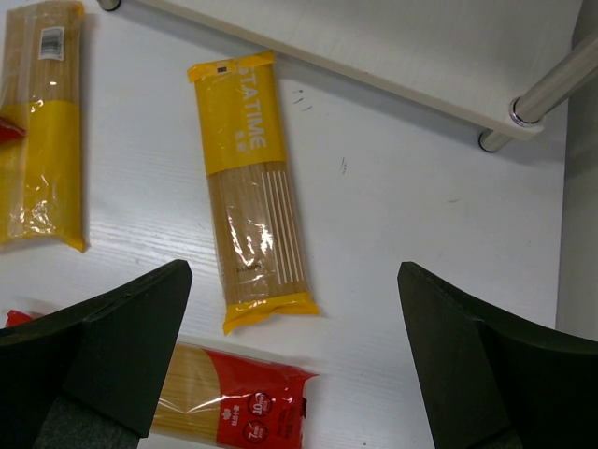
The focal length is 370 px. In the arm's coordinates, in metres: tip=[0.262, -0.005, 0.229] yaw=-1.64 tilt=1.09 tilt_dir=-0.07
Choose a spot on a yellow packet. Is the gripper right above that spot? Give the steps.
Yellow packet: at (258, 236)
Where the gripper would land: (302, 288)
Gap right in the picture: about -0.042 m
Gap up in the picture: about 0.049 m
Picture right, in the arm's axes = (cos(yaw), sin(yaw)) = (cos(-1.64), sin(-1.64)) = (-0.069, -0.998)
Picture up, in the arm's axes = (-sin(yaw), cos(yaw)) = (0.998, -0.069)
Move = gap right * picture right + gap up * picture up = -0.042 * (-0.069, -0.998) + 0.049 * (0.998, -0.069) = (0.052, 0.039) m
New position = tip + move = (0.262, -0.005) + (0.052, 0.039) = (0.314, 0.034) m
Length of the move = sqrt(0.052^2 + 0.039^2) = 0.065 m
Lined up (within 0.02 m)? 0.065 >= 0.02, so no
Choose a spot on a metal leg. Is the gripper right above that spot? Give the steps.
Metal leg: at (576, 69)
Where the gripper would land: (302, 288)
Gap right in the picture: about 0.196 m
Gap up in the picture: about 0.148 m
Picture right, in the arm's axes = (cos(yaw), sin(yaw)) = (cos(-1.64), sin(-1.64)) = (-0.069, -0.998)
Picture up, in the arm's axes = (-sin(yaw), cos(yaw)) = (0.998, -0.069)
Move = gap right * picture right + gap up * picture up = 0.196 * (-0.069, -0.998) + 0.148 * (0.998, -0.069) = (0.134, -0.206) m
New position = tip + move = (0.262, -0.005) + (0.134, -0.206) = (0.396, -0.211) m
Length of the move = sqrt(0.134^2 + (-0.206)^2) = 0.246 m
Lined up (within 0.02 m)? 0.246 >= 0.02, so no
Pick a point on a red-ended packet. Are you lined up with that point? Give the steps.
Red-ended packet: at (225, 399)
Where the gripper would land: (302, 288)
Gap right in the picture: about -0.065 m
Gap up in the picture: about -0.095 m
Picture right, in the arm's axes = (cos(yaw), sin(yaw)) = (cos(-1.64), sin(-1.64)) = (-0.069, -0.998)
Picture up, in the arm's axes = (-sin(yaw), cos(yaw)) = (0.998, -0.069)
Move = gap right * picture right + gap up * picture up = -0.065 * (-0.069, -0.998) + (-0.095) * (0.998, -0.069) = (-0.090, 0.071) m
New position = tip + move = (0.262, -0.005) + (-0.090, 0.071) = (0.172, 0.066) m
Length of the move = sqrt((-0.090)^2 + 0.071^2) = 0.115 m
Lined up (within 0.02 m)? 0.115 >= 0.02, so no
